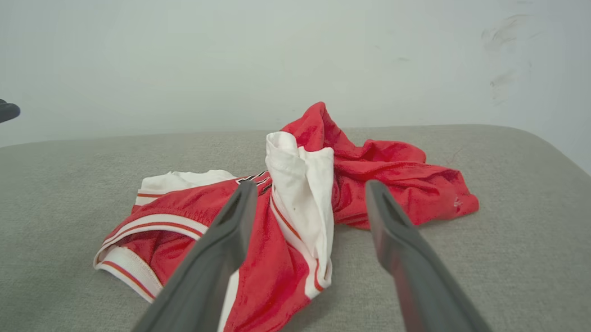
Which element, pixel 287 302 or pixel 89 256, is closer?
pixel 287 302

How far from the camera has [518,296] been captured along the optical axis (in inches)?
8.01

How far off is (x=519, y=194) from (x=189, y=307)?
0.362 m

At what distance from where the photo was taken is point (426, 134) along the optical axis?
0.427 m

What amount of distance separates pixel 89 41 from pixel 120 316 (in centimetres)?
61.2

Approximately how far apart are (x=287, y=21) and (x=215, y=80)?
201 mm

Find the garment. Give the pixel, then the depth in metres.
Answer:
[282,265], 0.217 metres

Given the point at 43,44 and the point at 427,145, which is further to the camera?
the point at 43,44

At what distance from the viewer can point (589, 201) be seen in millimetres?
278

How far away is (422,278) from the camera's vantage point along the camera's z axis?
0.068 m

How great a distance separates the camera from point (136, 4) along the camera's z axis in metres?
0.544

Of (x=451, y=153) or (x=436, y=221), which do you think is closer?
(x=436, y=221)

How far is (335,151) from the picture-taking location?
0.304 metres

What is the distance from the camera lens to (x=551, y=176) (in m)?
0.319

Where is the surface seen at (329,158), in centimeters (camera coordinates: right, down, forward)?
(3.1, -0.7, 25.4)

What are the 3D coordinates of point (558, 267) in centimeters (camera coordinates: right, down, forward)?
(23.0, 8.9, 21.9)

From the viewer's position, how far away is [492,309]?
0.198 m

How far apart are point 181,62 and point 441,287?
651 millimetres
